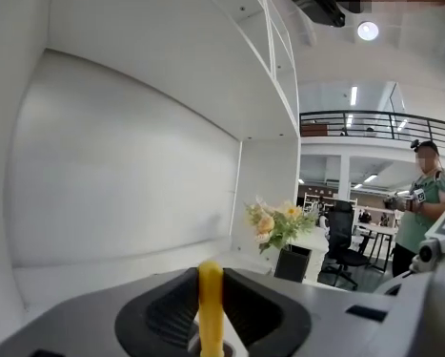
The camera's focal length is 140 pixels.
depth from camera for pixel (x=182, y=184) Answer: 16.3 inches
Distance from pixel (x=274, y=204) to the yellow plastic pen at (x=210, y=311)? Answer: 19.2 inches
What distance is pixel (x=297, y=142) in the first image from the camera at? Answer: 20.2 inches
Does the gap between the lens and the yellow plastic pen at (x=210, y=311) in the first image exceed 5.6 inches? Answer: nope
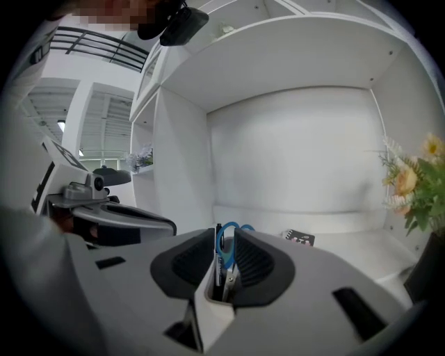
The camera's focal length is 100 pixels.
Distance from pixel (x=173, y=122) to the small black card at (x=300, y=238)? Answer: 20.5 inches
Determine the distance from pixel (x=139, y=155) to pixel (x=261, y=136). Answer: 18.0 inches
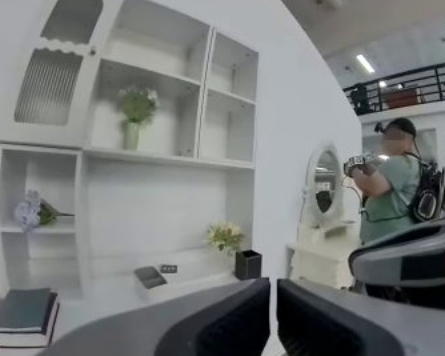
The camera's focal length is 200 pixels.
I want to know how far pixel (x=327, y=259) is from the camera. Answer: 43.8 inches
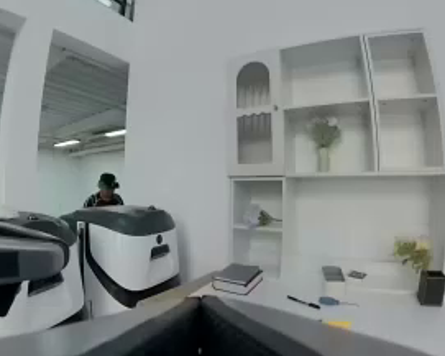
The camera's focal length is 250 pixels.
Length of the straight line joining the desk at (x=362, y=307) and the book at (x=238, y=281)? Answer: 19.8 inches
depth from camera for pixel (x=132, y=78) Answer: 82.2 inches
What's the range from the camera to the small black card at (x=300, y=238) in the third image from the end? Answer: 9.5 inches
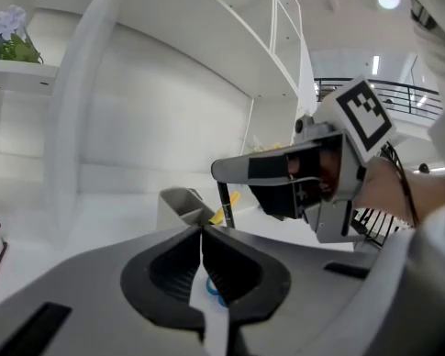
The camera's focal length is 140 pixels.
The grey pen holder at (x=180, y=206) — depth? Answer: 12.8 inches
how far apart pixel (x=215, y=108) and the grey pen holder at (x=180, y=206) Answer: 17.1 inches
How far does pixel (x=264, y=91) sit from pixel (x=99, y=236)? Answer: 30.2 inches
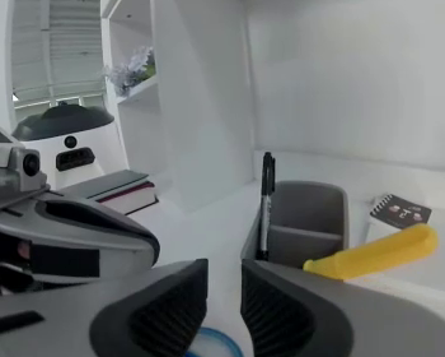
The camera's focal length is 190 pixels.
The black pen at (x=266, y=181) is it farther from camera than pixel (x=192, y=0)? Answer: nope
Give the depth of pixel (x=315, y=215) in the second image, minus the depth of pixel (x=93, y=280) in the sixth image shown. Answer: 6.4 inches
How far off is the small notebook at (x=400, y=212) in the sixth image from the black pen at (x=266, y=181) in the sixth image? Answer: 9.2 inches
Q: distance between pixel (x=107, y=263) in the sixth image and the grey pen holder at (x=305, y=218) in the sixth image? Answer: 8.6 inches
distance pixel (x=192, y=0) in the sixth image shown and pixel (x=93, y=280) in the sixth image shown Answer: 17.5 inches
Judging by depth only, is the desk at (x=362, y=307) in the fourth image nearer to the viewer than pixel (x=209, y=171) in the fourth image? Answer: yep
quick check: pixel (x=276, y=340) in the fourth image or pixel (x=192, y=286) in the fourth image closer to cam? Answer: pixel (x=276, y=340) in the fourth image
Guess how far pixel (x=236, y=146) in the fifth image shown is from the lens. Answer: 28.4 inches
